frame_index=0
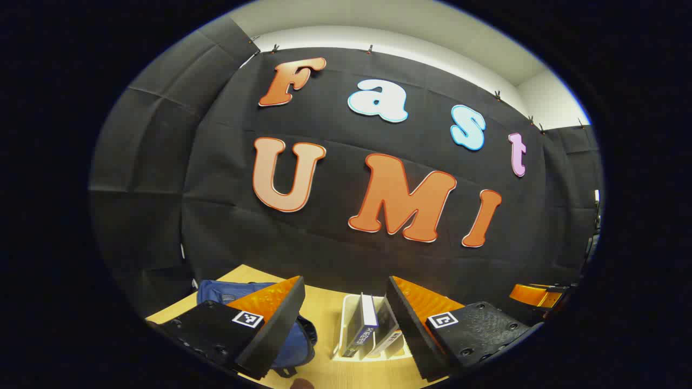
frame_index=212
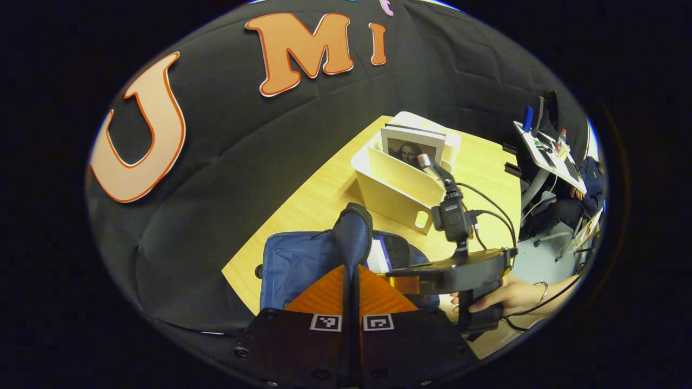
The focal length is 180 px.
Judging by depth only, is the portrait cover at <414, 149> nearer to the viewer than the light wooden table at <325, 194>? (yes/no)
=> Yes
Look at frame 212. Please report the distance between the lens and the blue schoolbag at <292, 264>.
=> 14.4 in or so.
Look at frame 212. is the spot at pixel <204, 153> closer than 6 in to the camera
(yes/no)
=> No
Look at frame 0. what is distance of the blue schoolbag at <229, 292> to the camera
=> 16.1 in, roughly.
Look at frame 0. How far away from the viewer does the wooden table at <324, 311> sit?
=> 22.2 in from the camera.
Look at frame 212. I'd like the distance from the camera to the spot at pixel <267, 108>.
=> I'd estimate 13.5 in.
